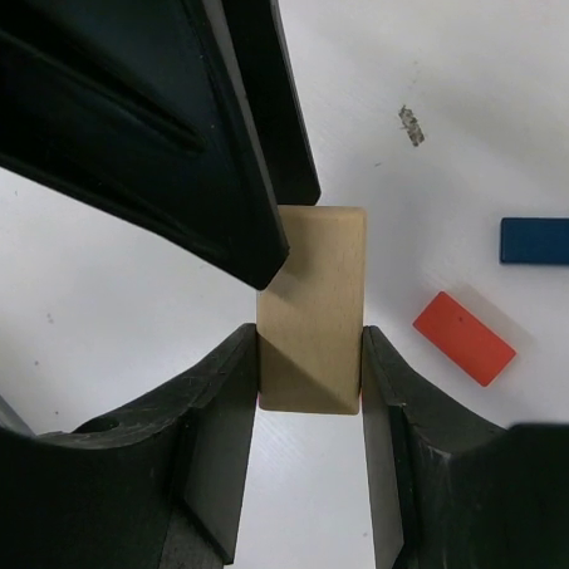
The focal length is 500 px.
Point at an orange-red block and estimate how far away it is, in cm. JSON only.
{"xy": [475, 348], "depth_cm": 30.5}
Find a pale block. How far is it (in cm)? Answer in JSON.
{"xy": [310, 307], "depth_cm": 13.4}
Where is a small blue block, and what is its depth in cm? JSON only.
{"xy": [550, 241], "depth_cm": 31.4}
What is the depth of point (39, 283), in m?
0.425
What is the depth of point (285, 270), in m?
0.134
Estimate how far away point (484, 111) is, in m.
0.345
